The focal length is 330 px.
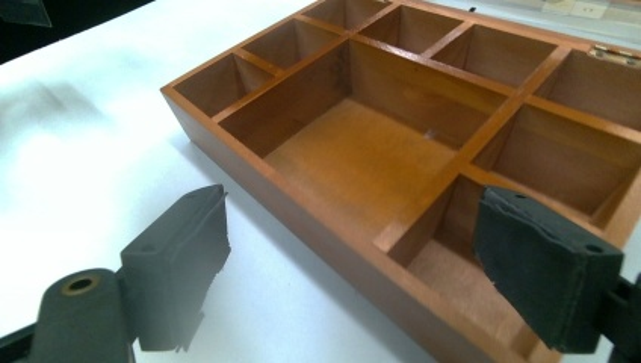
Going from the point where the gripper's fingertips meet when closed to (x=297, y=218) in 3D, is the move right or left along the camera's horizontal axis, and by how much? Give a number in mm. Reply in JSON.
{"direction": "left", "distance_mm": 21}

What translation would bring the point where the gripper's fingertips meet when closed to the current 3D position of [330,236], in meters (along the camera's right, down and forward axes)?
(-0.004, 0.019, 0.037)

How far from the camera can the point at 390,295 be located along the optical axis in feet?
0.457

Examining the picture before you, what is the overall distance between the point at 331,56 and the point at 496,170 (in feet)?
0.449

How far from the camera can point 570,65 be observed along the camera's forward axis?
20.2 cm

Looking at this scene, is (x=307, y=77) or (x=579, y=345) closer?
(x=579, y=345)

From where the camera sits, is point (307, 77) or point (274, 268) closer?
point (274, 268)

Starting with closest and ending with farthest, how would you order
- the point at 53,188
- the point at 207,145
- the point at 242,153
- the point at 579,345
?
the point at 579,345, the point at 242,153, the point at 207,145, the point at 53,188

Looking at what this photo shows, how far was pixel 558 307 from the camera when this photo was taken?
6.5 cm

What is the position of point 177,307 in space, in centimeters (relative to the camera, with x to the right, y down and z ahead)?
(-2.9, 2.6, 6.7)

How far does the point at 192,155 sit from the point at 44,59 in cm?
31.7

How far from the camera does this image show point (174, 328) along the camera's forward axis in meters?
0.067

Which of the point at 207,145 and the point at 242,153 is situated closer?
the point at 242,153

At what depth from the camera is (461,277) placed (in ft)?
0.555

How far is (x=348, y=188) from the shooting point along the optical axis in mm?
215

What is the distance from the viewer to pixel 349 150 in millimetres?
236

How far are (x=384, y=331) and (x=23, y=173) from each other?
31.5 cm

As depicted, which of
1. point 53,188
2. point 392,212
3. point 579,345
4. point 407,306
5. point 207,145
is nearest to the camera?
point 579,345

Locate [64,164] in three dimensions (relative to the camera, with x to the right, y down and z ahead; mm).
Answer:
(-216, -14, 275)

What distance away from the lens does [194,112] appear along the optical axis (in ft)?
0.685

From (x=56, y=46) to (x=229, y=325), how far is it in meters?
0.472

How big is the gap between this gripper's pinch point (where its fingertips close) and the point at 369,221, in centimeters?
8.9

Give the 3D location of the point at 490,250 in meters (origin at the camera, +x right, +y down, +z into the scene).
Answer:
(0.045, 0.018, 0.087)

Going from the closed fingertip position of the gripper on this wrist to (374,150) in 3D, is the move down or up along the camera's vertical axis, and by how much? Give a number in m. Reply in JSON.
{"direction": "up", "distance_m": 0.028}

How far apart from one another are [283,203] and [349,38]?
139 mm

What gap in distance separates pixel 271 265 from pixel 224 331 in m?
0.042

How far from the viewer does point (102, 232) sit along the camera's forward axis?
0.224 metres
